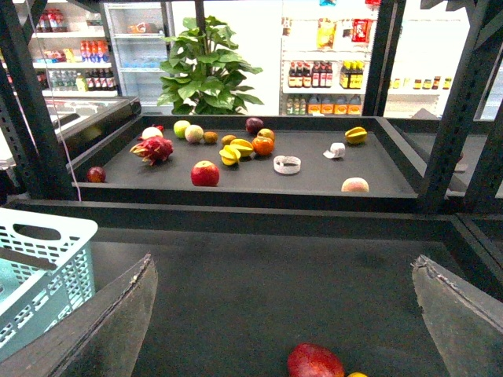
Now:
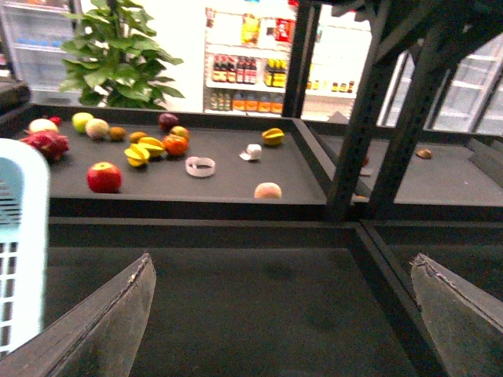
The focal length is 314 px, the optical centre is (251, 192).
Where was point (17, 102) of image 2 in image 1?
[132, 114]
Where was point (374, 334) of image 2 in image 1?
hidden
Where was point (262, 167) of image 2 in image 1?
[345, 164]
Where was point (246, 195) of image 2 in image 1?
[333, 189]
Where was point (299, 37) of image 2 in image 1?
[381, 34]
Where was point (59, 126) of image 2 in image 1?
[163, 133]
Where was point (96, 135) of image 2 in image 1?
[193, 139]
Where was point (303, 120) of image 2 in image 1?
[387, 118]
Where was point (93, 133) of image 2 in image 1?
[191, 137]
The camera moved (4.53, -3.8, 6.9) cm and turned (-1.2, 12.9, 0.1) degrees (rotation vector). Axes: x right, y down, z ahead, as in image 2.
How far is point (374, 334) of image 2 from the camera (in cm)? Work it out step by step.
Same point in image 1: hidden, so can't triangulate
Estimated depth ≈ 59.0 cm
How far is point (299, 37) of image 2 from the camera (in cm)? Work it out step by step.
Same point in image 1: (381, 34)
Lens distortion: small
Without the rotation = (381, 34) rotated by (1.2, -12.9, -0.1) degrees = (305, 36)
Disparity in x = 305 - 299 = 6 px, too small to triangulate
Estimated depth ≈ 157.4 cm
